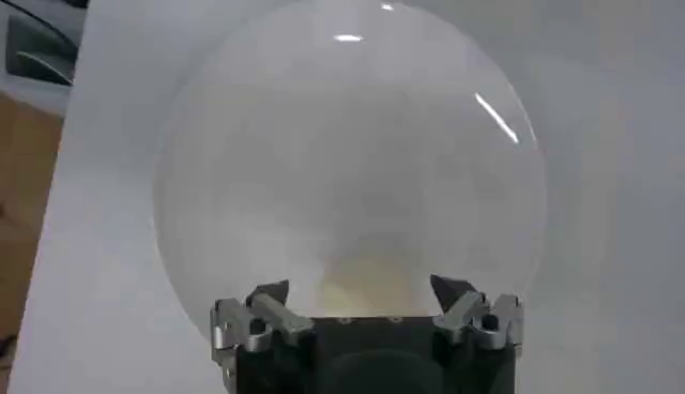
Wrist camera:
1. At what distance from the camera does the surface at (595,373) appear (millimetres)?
The camera is 321 millimetres from the surface at (595,373).
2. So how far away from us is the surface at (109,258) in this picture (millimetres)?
Around 268 millimetres.
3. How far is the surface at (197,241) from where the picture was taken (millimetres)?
Estimated at 267 millimetres.
